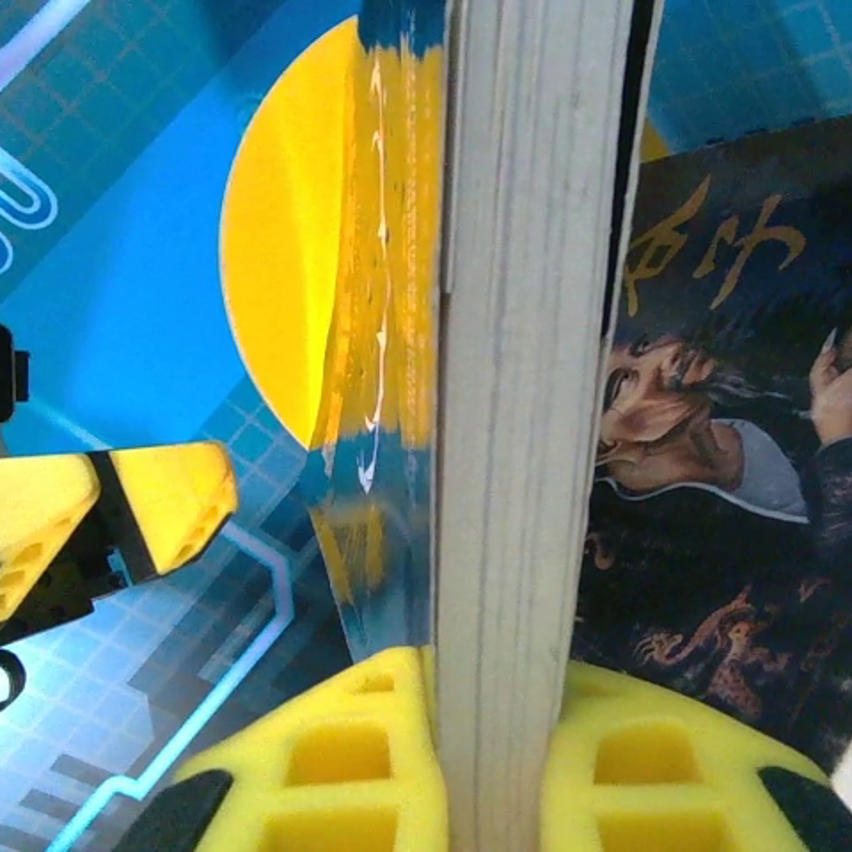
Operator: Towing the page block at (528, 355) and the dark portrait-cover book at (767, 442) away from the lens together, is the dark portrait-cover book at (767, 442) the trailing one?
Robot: No.
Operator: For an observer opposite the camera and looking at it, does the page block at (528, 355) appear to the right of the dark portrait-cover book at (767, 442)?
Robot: Yes.
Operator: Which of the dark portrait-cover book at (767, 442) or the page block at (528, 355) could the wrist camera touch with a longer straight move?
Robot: The dark portrait-cover book.
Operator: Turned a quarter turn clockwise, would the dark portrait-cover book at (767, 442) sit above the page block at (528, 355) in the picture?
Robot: No.
